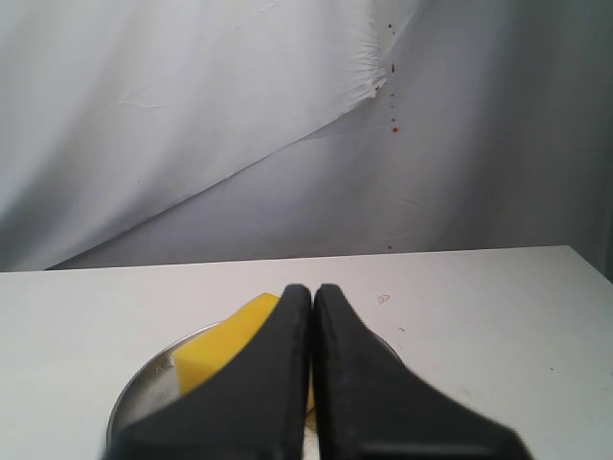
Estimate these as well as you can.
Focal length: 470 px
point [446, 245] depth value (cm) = 94.4
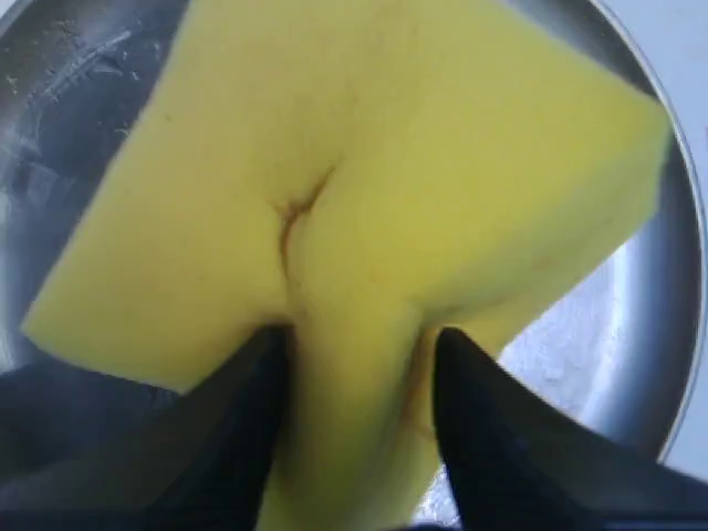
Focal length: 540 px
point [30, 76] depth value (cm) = 18.4
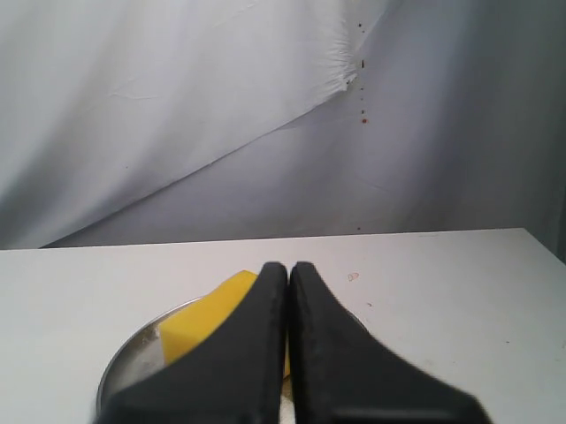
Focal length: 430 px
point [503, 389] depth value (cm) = 39.5
